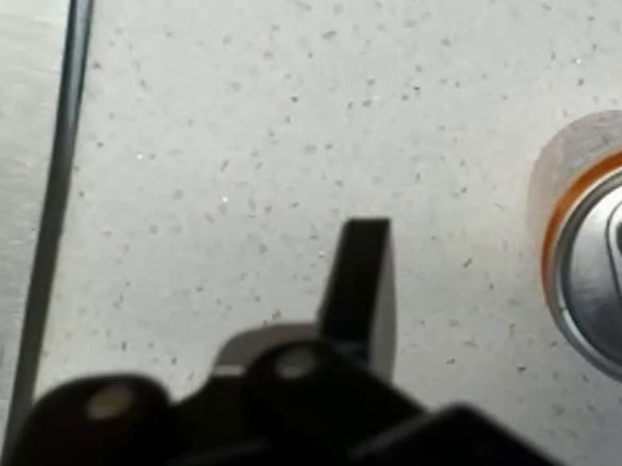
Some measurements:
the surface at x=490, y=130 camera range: 13 inches
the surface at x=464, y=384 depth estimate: 14 inches
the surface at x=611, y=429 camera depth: 13 inches
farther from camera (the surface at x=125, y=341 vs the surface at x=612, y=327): the surface at x=125, y=341
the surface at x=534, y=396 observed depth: 13 inches
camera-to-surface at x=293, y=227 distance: 14 inches
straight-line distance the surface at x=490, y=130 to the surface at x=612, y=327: 4 inches
